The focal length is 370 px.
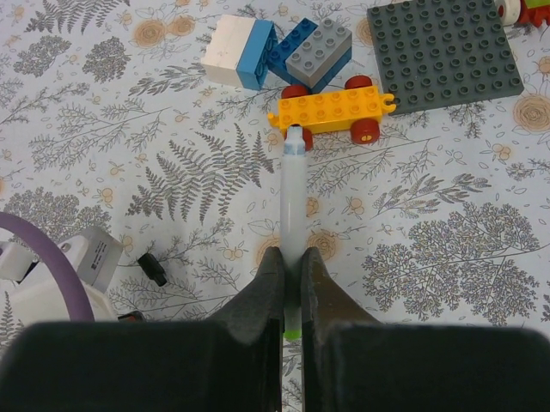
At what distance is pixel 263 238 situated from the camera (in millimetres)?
352

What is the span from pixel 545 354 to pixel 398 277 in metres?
0.30

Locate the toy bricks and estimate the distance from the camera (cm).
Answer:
(332, 110), 34.5 cm

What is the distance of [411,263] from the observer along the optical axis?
0.32 metres

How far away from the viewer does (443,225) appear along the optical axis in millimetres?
325

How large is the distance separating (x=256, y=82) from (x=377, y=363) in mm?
381

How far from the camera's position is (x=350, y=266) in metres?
0.33

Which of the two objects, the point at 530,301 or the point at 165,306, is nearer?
the point at 530,301

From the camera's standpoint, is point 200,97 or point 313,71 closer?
point 313,71

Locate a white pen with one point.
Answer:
(292,193)

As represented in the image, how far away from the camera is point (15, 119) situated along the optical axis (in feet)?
1.47

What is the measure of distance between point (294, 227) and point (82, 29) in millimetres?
474

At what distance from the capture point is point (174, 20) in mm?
449

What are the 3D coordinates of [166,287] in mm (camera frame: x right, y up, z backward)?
(-102, -77, -355)

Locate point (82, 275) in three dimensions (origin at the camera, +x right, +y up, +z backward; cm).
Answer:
(-11.1, -4.0, -21.9)

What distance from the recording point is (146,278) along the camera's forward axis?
361mm

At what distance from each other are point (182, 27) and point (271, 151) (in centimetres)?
20.0

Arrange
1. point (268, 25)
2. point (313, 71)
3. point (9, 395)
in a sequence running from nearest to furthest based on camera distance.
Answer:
point (9, 395), point (313, 71), point (268, 25)

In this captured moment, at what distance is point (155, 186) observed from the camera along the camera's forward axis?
1.273ft
